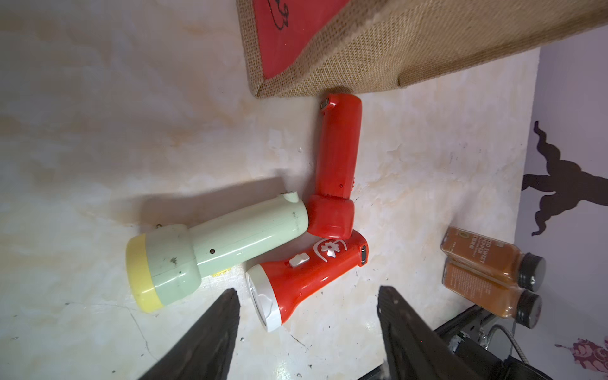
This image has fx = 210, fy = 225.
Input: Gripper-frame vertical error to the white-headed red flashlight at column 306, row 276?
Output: 5.9 cm down
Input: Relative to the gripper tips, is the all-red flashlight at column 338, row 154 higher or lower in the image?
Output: higher
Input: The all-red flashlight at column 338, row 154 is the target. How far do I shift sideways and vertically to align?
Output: 2.8 cm right and 2.4 cm up
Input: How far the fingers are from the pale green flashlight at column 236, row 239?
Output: ~7.2 cm
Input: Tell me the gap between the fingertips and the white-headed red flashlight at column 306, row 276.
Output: ~8.7 cm
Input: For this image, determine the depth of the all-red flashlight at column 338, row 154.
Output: ~18.8 cm
